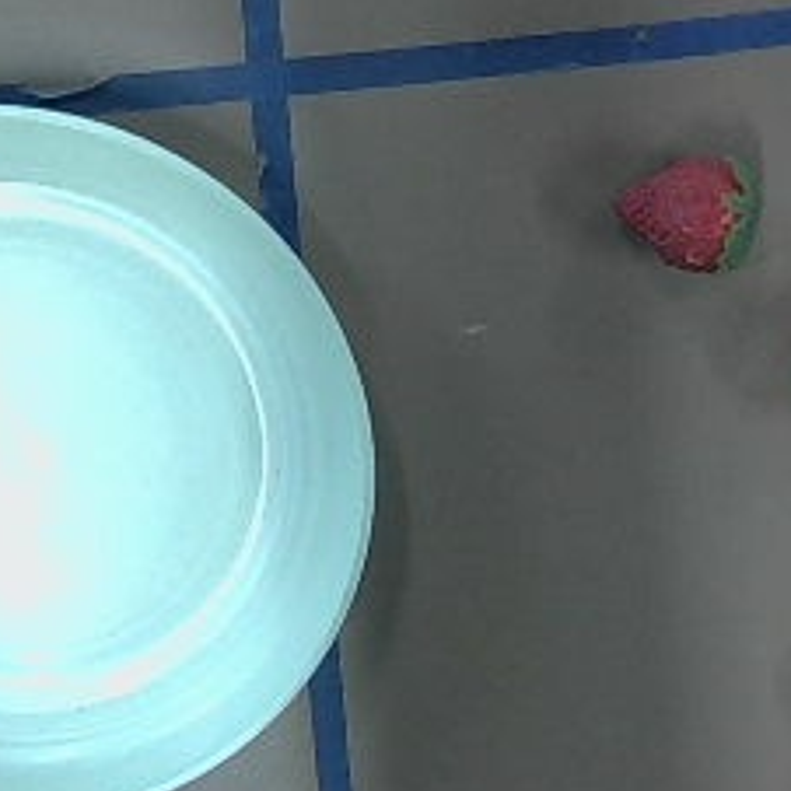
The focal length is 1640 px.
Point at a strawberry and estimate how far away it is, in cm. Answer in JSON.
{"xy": [694, 208], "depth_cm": 42.3}
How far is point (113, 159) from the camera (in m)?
0.422
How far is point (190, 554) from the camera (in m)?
0.460
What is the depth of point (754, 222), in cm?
43.0
